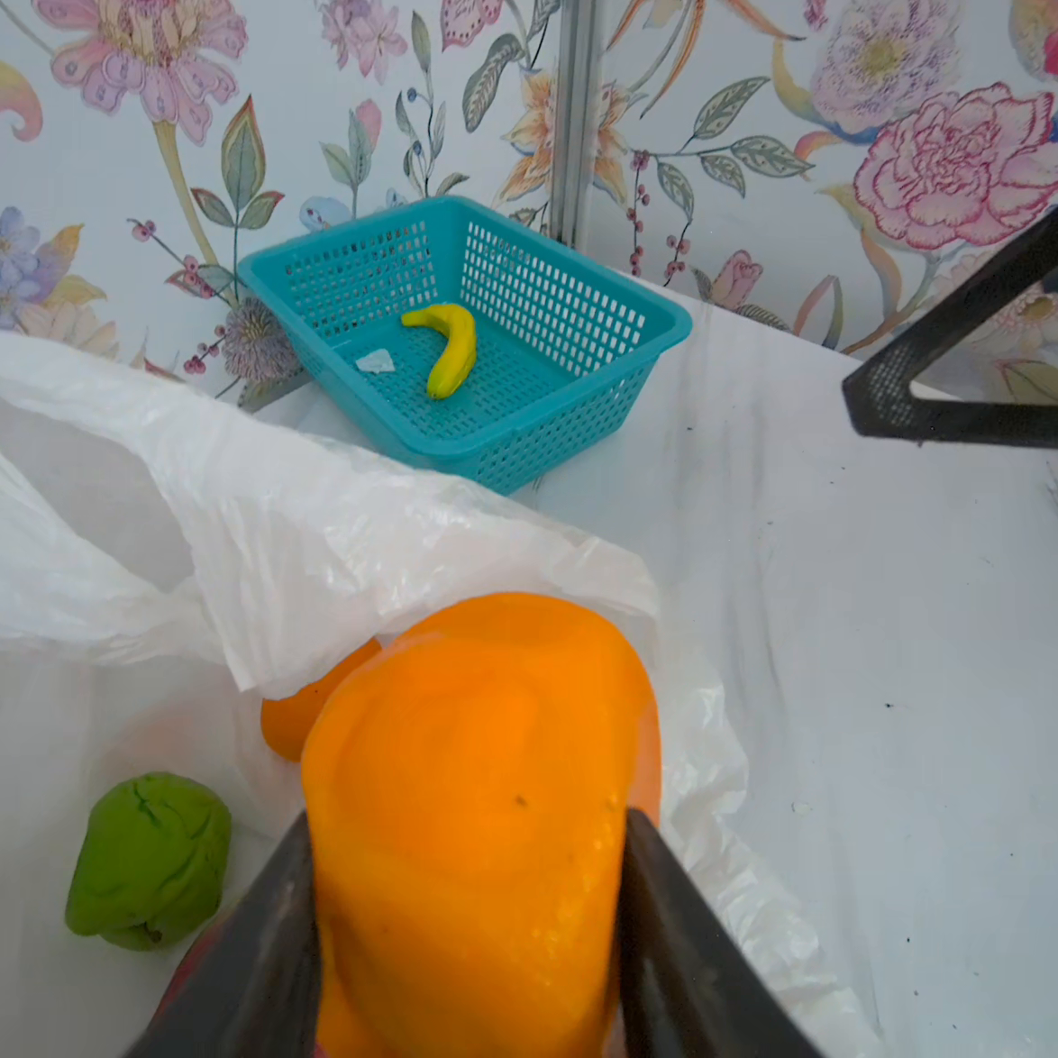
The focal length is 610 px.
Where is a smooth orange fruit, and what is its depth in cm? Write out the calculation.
Pixel: (478, 744)
Opposite edges: (310, 825), (624, 825)
Size in pixels = 624 − 310 = 314 px
Real size ≈ 4.2 cm
Distance = focal length × real size / size in pixels = 610 × 4.2 / 314 = 8.2 cm
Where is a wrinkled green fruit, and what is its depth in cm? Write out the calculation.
Pixel: (153, 857)
Opposite edges: (84, 842), (221, 881)
Size in pixels = √((221 − 84)² + (881 − 842)²) = 142 px
Real size ≈ 6.4 cm
Distance = focal length × real size / size in pixels = 610 × 6.4 / 142 = 27.5 cm
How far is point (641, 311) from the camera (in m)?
0.510
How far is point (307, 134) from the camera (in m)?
0.573
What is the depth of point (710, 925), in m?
0.069
